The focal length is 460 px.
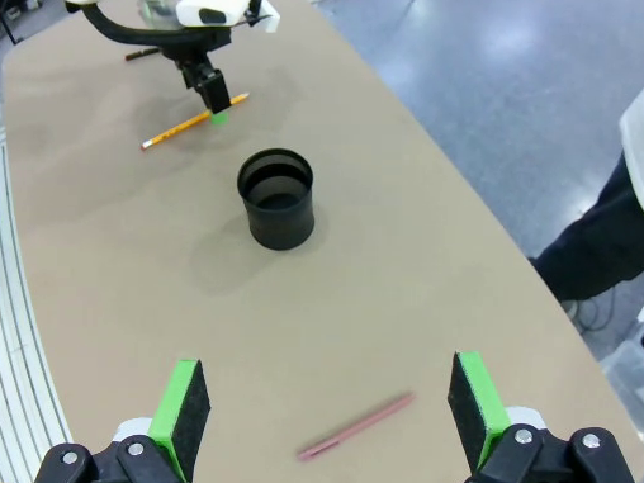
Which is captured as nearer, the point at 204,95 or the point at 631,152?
the point at 204,95

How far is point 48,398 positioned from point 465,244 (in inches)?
25.55

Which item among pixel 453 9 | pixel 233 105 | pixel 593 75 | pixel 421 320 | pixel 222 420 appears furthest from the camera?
pixel 453 9

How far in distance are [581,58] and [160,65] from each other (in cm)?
228.3

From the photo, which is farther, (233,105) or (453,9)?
(453,9)

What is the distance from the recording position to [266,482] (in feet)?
1.455

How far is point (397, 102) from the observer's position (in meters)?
0.666

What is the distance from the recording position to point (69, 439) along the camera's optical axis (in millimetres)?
569

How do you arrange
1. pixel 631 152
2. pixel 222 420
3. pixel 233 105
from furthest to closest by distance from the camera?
pixel 631 152
pixel 233 105
pixel 222 420

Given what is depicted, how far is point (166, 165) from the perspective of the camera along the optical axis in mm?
618

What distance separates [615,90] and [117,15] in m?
2.322

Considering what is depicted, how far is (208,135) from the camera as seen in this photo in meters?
0.639

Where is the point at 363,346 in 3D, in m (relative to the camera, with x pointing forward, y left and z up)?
(0.510, -0.046, -0.119)

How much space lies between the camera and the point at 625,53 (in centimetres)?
214.6

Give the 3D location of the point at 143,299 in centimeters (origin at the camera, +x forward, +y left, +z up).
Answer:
(53.3, 21.7, -7.2)

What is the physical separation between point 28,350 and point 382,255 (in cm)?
57.5

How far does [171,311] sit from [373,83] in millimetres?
447

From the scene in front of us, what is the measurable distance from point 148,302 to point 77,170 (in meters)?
0.251

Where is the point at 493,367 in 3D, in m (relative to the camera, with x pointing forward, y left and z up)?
(0.496, -0.199, -0.145)

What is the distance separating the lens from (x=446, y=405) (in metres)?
0.479

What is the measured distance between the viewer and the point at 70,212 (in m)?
0.587

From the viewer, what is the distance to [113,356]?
500 millimetres

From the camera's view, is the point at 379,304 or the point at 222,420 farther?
the point at 379,304
